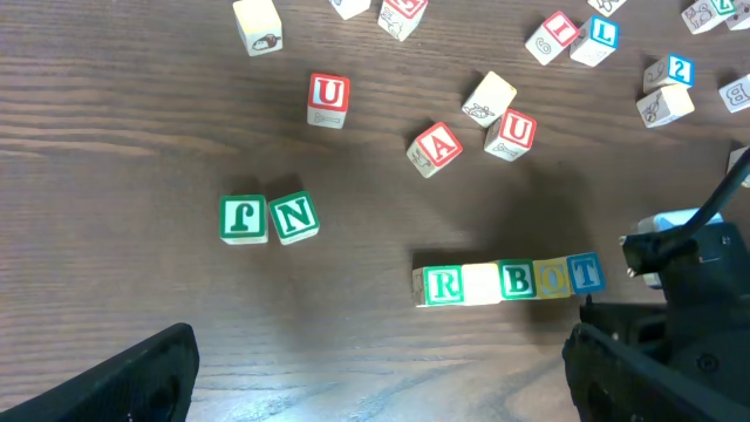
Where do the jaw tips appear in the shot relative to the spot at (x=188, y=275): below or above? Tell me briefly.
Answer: In the shot, the jaw tips are below the spot at (x=188, y=275).
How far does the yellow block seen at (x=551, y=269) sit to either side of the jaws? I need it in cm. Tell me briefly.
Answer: Probably 13.5 cm right.
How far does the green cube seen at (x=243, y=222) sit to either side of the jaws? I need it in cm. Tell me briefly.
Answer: Probably 9.2 cm left.
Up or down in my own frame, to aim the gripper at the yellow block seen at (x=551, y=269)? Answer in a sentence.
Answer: It's down.
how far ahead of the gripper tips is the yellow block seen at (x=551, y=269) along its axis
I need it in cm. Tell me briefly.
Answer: About 17.5 cm.
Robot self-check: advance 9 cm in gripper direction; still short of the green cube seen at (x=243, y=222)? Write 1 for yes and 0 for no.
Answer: 1
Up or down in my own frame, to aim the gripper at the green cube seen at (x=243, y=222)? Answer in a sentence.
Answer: Shift down.
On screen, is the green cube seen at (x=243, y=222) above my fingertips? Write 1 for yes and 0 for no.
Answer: 1.
